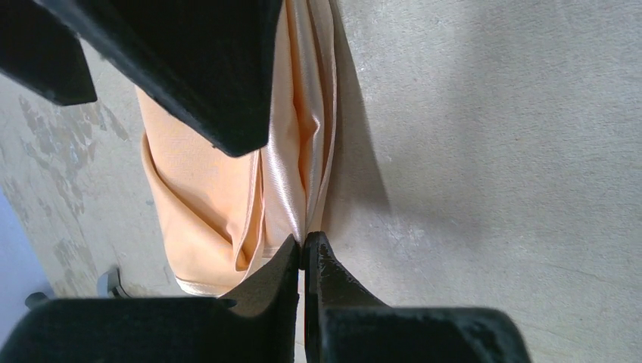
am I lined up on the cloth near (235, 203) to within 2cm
No
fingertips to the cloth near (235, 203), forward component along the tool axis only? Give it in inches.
1.7in
